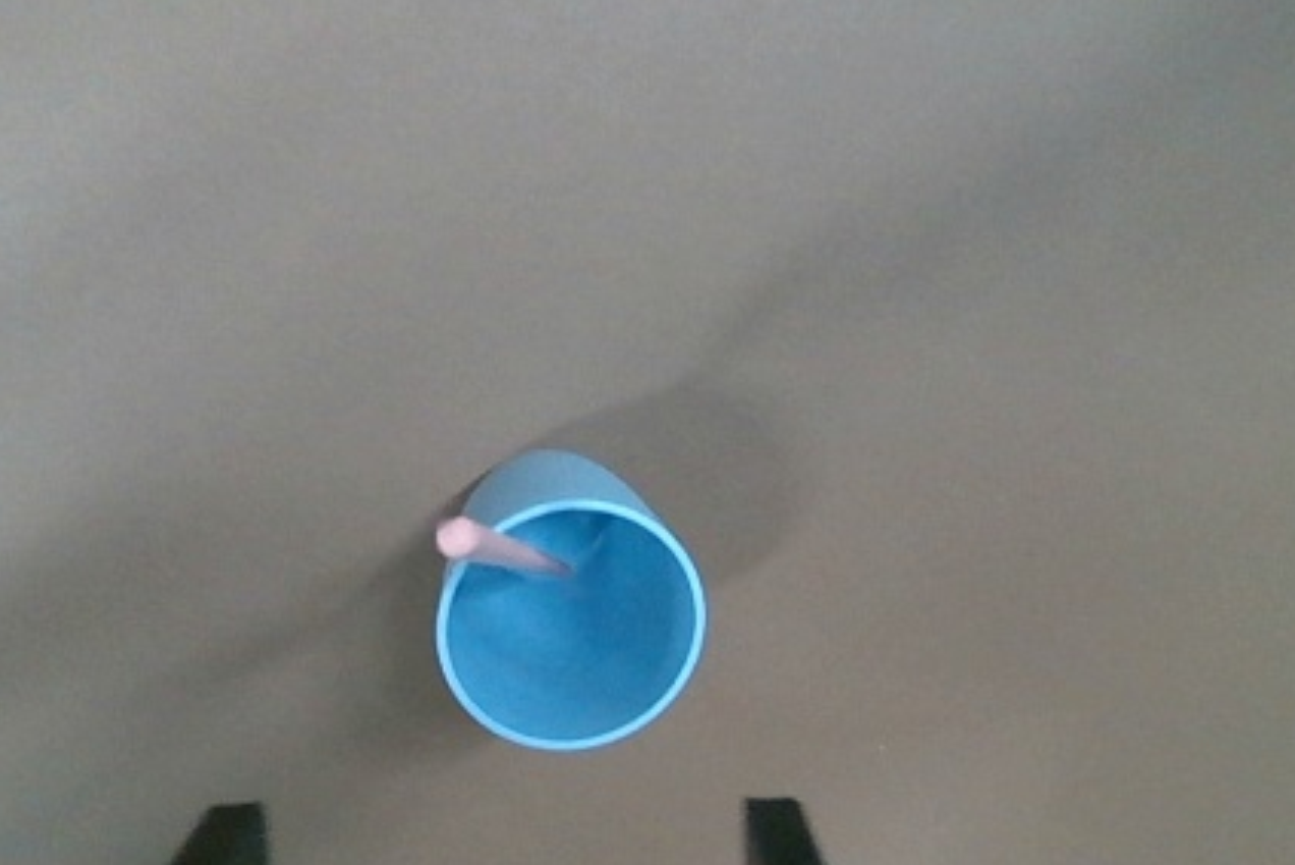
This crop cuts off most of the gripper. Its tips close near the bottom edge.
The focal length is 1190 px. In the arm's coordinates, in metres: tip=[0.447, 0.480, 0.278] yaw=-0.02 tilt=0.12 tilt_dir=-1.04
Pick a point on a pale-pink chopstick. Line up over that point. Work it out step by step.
Pale-pink chopstick: pixel (499, 551)
Spot straight below the gripper: (497, 411)
Error right in the picture ≈ 0.000 m
Error up in the picture ≈ -0.016 m
Picture right, in the arm's axes = (cos(yaw), sin(yaw)) = (cos(-0.02), sin(-0.02)) = (1.000, -0.020)
Picture up, in the arm's axes = (-sin(yaw), cos(yaw)) = (0.020, 1.000)
Move = error right × picture right + error up × picture up = 0.000 × (1.000, -0.020) + (-0.016) × (0.020, 1.000) = (0.000, -0.016) m
Goal = tip + move = (0.447, 0.480) + (0.000, -0.016) = (0.447, 0.464) m
Length of the move = √(0.000² + (-0.016)²) = 0.016 m
Lined up to begin with (within 0.02 m)? 0.016 < 0.02, so yes
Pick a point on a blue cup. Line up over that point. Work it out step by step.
Blue cup: pixel (572, 628)
Spot straight below the gripper: (497, 411)
Error right in the picture ≈ 0.024 m
Error up in the picture ≈ -0.071 m
Picture right, in the arm's axes = (cos(yaw), sin(yaw)) = (cos(-0.02), sin(-0.02)) = (1.000, -0.020)
Picture up, in the arm's axes = (-sin(yaw), cos(yaw)) = (0.020, 1.000)
Move = error right × picture right + error up × picture up = 0.024 × (1.000, -0.020) + (-0.071) × (0.020, 1.000) = (0.023, -0.071) m
Goal = tip + move = (0.447, 0.480) + (0.023, -0.071) = (0.470, 0.409) m
Length of the move = √(0.023² + (-0.071)²) = 0.075 m
Lined up to begin with (within 0.02 m)? 0.075 ≥ 0.02, so no
